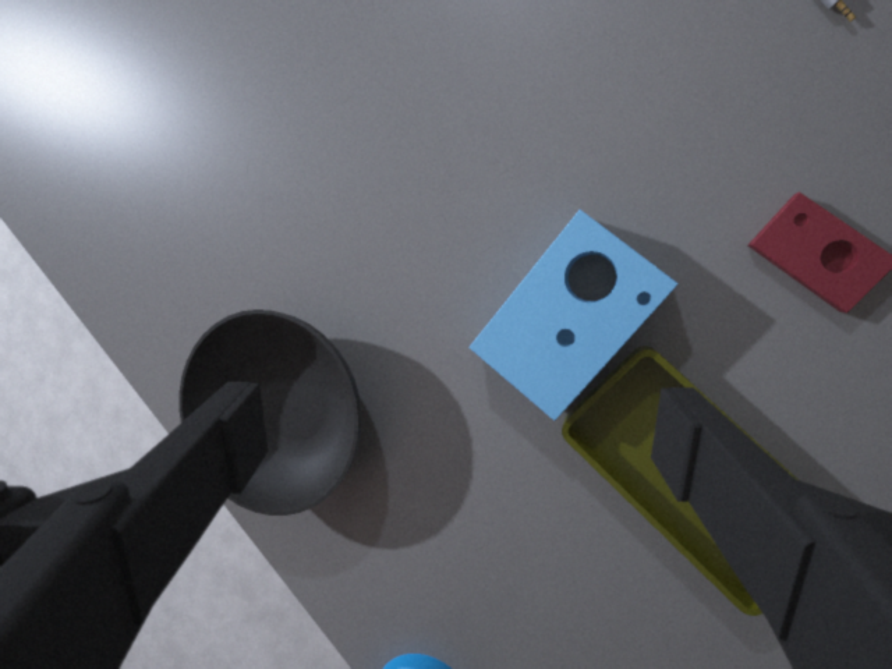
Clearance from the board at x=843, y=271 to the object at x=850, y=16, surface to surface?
about 3.9 inches
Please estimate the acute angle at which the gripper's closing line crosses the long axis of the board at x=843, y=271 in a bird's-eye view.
about 38°
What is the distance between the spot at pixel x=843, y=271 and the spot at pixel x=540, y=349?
about 7.4 inches
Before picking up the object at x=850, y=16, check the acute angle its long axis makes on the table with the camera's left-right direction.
about 53°
